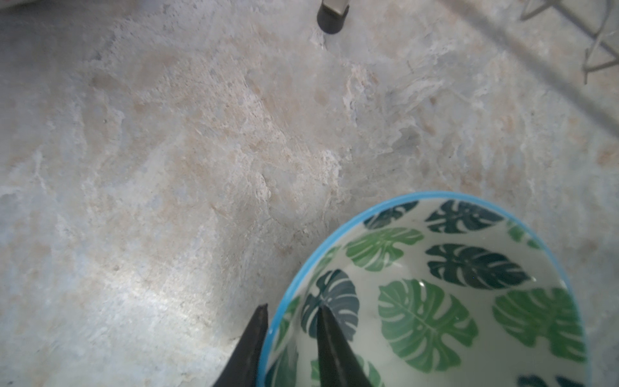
| d(the surface at <294, 168>, the surface at <234, 149>) (cm) | 3 |
| depth at the surface at <294, 168> (cm) | 12 |
| lens-to-surface at <114, 259> distance (cm) | 11 |
| farther of the surface at <90, 123> and the surface at <492, 138> | surface at <492, 138> |
| which farther the surface at <490, 328> or the surface at <211, 36> | surface at <211, 36> |
